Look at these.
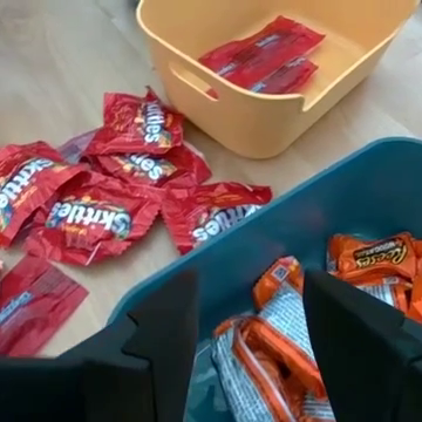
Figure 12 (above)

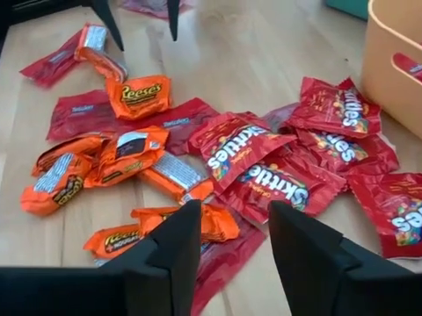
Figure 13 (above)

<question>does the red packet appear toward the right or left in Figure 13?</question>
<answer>Right.</answer>
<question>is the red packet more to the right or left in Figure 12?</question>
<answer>Left.</answer>
